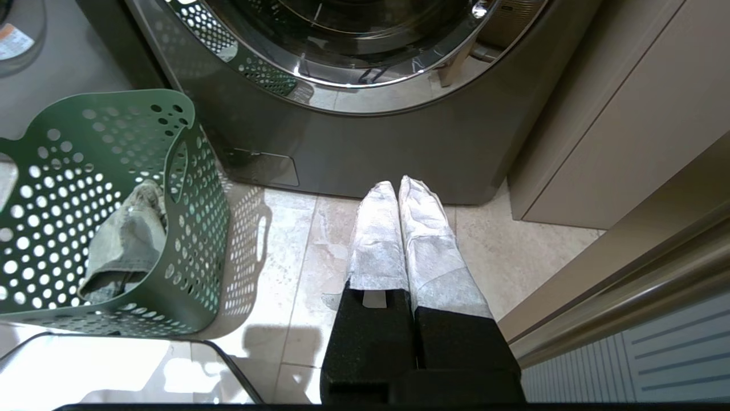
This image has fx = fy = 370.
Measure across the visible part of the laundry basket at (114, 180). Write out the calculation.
Real size ≈ 40.9 cm
Endpoints: (114, 92), (114, 333)
Apparent size = 333 − 92 = 241 px
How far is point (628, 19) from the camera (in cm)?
48.2
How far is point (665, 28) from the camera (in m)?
0.46
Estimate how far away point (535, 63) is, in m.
0.54
